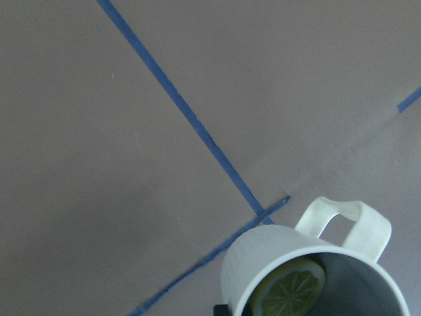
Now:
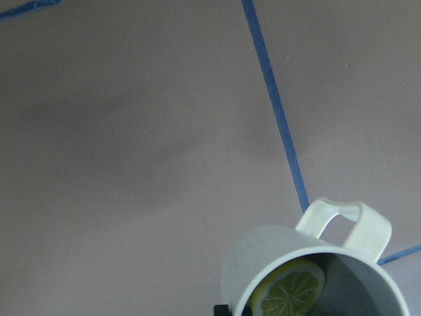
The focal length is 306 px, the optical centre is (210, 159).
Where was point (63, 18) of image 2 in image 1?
out of view
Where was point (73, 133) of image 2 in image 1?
out of view
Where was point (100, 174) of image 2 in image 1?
out of view
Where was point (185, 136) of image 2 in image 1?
out of view
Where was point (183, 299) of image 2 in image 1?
out of view
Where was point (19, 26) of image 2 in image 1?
out of view
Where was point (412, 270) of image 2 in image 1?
out of view
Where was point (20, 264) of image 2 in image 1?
out of view
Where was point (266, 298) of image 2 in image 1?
moved
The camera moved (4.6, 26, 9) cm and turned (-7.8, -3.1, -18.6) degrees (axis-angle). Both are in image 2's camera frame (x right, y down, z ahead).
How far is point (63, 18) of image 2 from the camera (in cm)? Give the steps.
Match in image 1: out of view, so can't triangulate
Depth by eye ≈ 27.8 cm
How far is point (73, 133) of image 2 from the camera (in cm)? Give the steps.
Match in image 1: out of view, so can't triangulate
Depth by eye ≈ 30.8 cm
